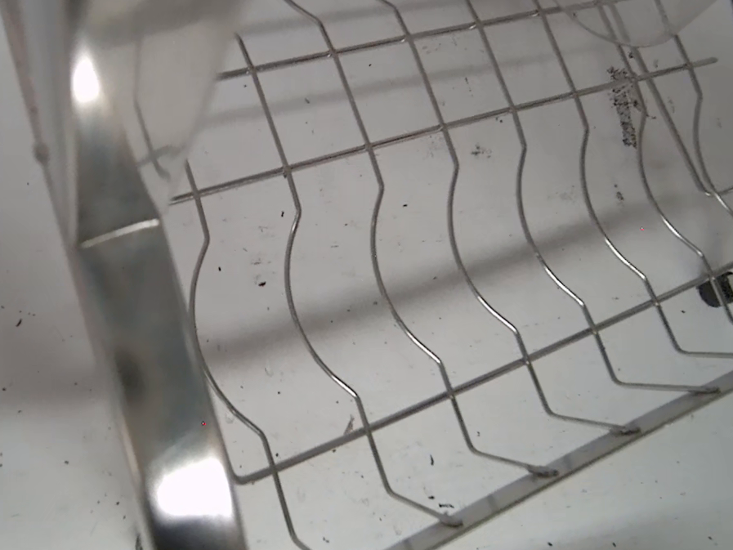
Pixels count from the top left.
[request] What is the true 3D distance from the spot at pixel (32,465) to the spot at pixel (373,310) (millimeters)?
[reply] Roughly 146 millimeters in a straight line.
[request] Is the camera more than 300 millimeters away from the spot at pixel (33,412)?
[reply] No.
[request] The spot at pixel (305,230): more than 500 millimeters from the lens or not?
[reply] No.
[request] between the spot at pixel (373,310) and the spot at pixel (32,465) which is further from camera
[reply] The spot at pixel (373,310) is the farther one.
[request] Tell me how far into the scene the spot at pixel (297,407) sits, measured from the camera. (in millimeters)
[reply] Its depth is about 219 millimeters.
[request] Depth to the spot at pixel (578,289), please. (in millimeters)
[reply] The spot at pixel (578,289) sits about 301 millimeters away.
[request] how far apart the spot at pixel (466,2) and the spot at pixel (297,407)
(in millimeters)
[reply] Roughly 213 millimeters.
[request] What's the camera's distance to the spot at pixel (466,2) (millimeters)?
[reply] It's roughly 310 millimeters from the lens.
